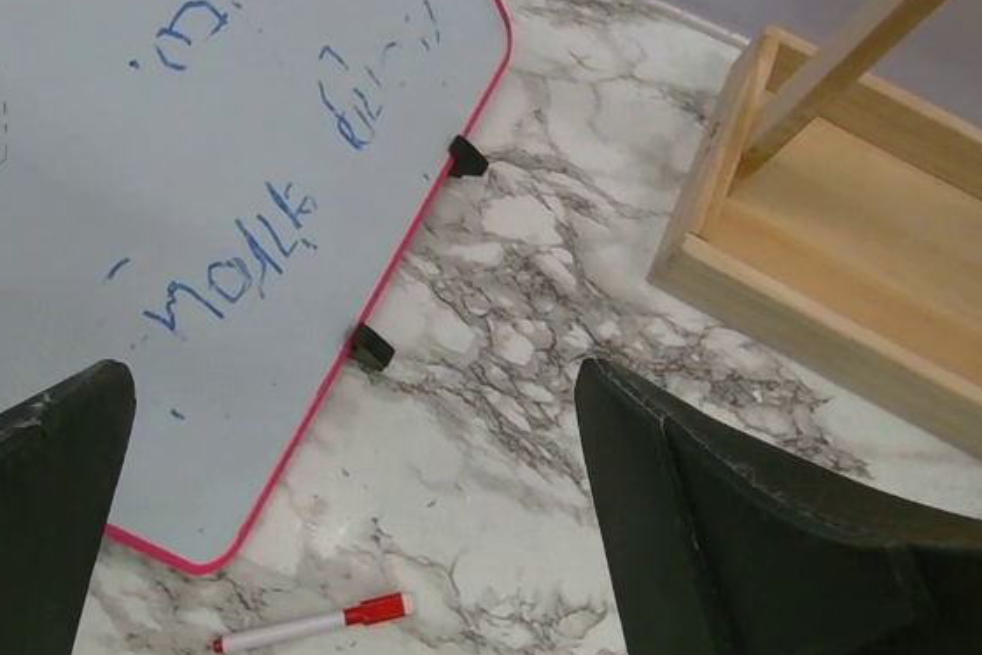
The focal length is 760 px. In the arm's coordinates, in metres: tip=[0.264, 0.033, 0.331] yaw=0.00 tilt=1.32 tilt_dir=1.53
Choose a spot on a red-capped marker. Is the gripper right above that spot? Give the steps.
Red-capped marker: pixel (385, 608)
Going straight down, the gripper lands at: (288, 551)
Offset right in the picture ≈ 0.055 m
Offset up in the picture ≈ -0.030 m
Picture right, in the arm's axes = (cos(yaw), sin(yaw)) = (cos(0.00), sin(0.00)) = (1.000, 0.000)
Picture up, in the arm's axes = (-sin(yaw), cos(yaw)) = (0.000, 1.000)
Move = offset right * picture right + offset up * picture up = 0.055 * (1.000, 0.000) + (-0.030) * (0.000, 1.000) = (0.055, -0.030) m
Goal = tip + move = (0.264, 0.033) + (0.055, -0.030) = (0.319, 0.003) m
Distance to move = sqrt(0.055^2 + (-0.030)^2) = 0.063 m
Lined up (within 0.02 m)? 0.063 >= 0.02, so no
